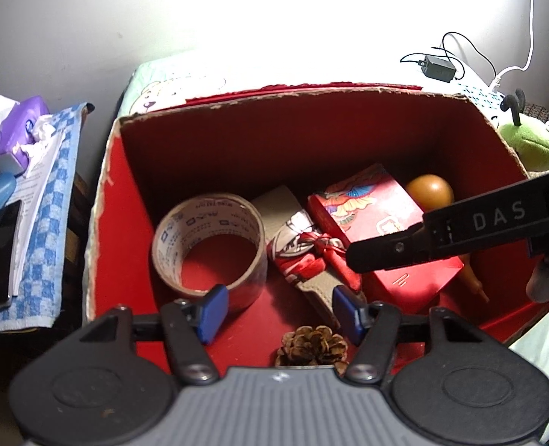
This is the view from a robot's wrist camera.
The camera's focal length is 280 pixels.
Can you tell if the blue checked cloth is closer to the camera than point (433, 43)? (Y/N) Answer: Y
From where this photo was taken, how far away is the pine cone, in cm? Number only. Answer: 17.6
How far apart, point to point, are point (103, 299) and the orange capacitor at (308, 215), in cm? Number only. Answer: orange capacitor not visible
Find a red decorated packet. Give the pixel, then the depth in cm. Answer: (374, 210), 23.2 cm
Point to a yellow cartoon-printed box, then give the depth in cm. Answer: yellow cartoon-printed box not found
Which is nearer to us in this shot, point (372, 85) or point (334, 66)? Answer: point (372, 85)
